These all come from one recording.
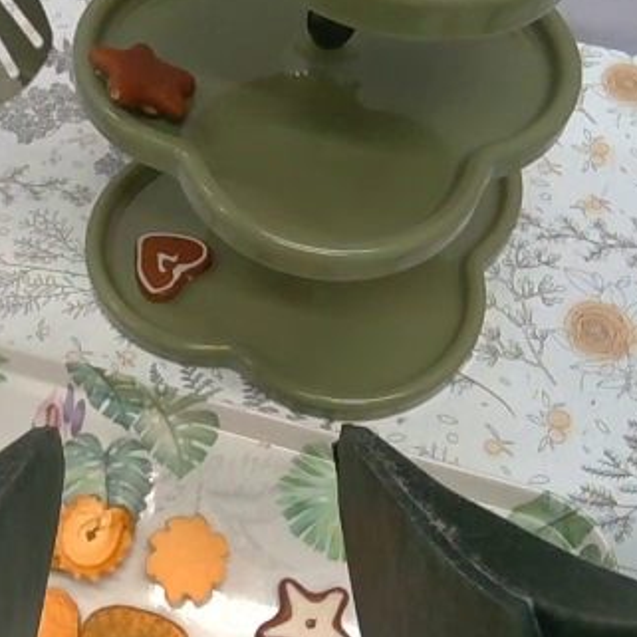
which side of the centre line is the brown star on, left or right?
left
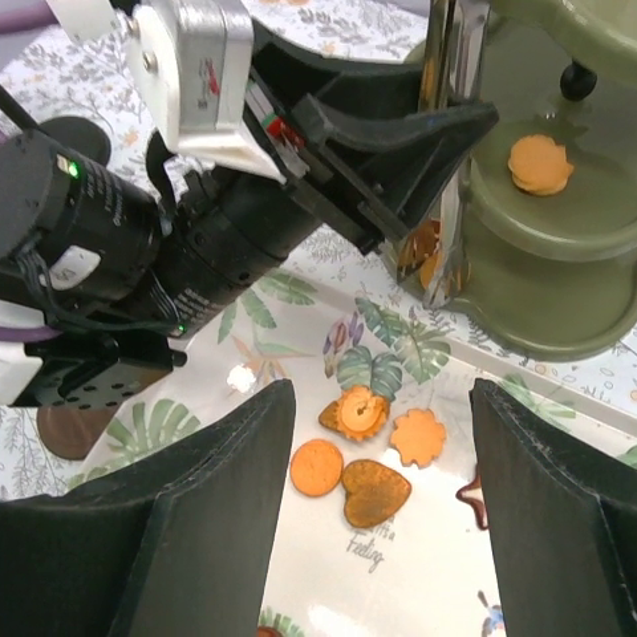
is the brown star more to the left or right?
right
